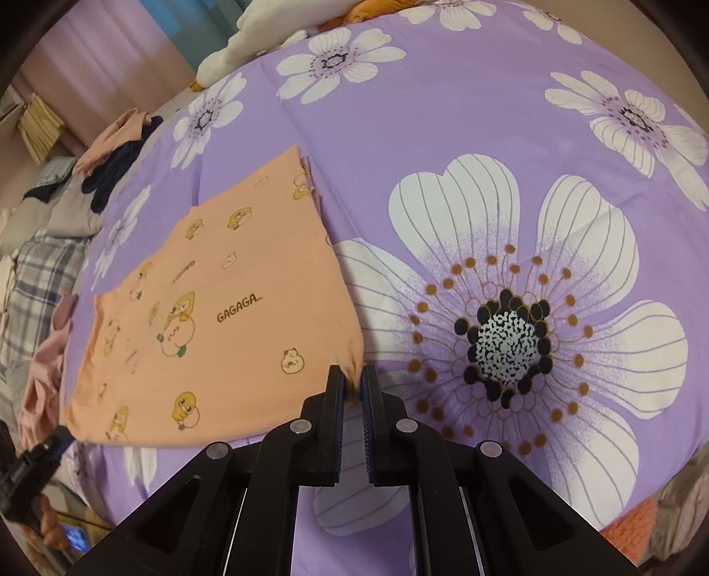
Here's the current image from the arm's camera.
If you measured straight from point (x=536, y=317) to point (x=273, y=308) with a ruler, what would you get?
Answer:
Somewhere around 13.6 cm.
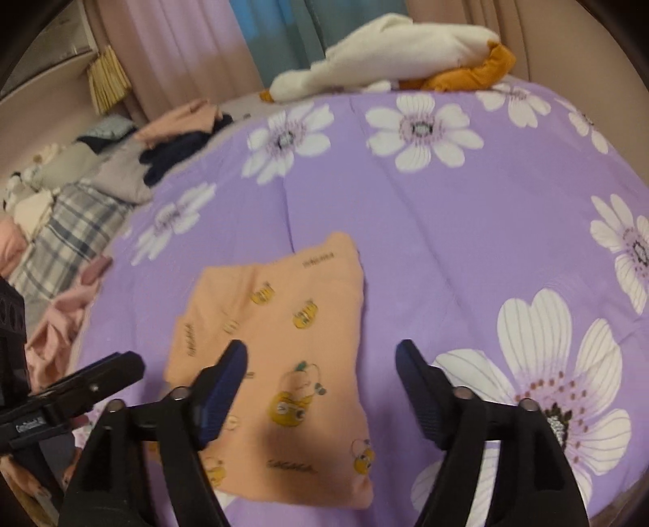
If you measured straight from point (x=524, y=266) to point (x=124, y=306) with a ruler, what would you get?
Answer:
Somewhere around 61.0 cm.
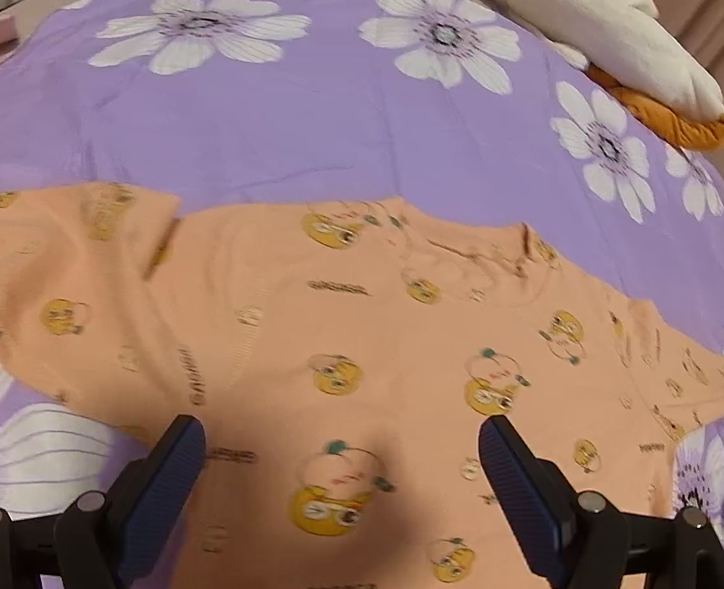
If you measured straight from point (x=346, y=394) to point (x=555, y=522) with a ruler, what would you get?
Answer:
Somewhere around 13.9 cm.
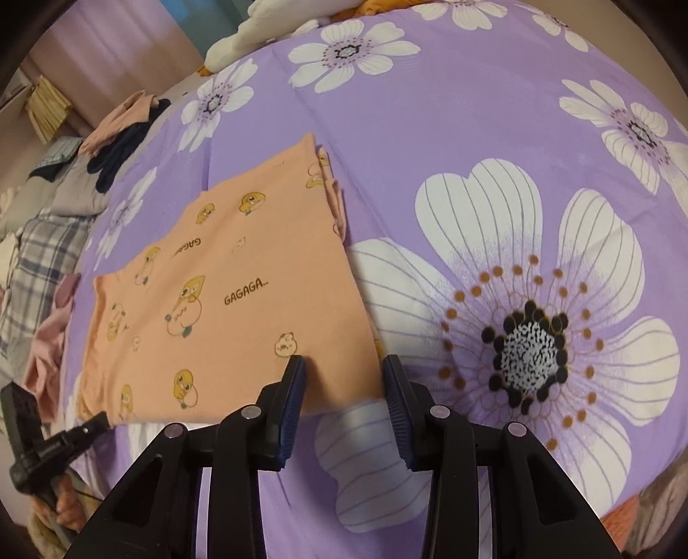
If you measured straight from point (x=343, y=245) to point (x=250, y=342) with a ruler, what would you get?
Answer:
Somewhere around 8.2 cm.
